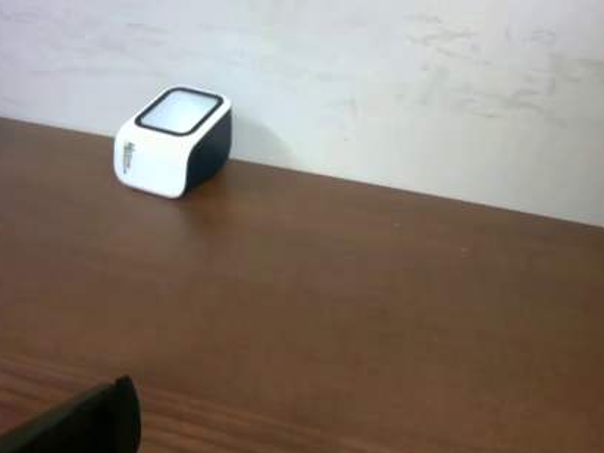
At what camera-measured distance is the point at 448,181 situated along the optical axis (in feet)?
1.98

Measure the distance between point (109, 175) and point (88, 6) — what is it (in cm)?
21.3

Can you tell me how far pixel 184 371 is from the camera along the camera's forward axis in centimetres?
32.6

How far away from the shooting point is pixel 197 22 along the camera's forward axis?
0.59 metres

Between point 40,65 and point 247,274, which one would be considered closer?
point 247,274

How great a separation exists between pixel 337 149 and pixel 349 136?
24 mm

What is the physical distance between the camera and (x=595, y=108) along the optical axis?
1.696 ft

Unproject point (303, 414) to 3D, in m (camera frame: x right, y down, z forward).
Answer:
(0.002, 0.118, 0.299)

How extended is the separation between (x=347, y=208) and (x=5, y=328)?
34.2 cm

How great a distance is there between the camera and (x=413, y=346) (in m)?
0.36

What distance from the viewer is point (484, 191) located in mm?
597

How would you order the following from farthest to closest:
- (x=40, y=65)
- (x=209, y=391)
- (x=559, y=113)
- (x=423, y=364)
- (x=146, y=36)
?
(x=40, y=65), (x=146, y=36), (x=559, y=113), (x=423, y=364), (x=209, y=391)

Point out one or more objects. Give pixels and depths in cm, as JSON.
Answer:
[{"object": "white wall", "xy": [487, 65], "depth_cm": 52.8}]

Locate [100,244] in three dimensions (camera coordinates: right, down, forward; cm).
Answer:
(-17.9, 1.7, 45.4)

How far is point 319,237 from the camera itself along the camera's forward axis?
19.48 inches

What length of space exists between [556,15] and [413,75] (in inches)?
6.50

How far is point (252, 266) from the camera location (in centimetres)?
43.8

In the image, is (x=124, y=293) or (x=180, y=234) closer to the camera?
(x=124, y=293)
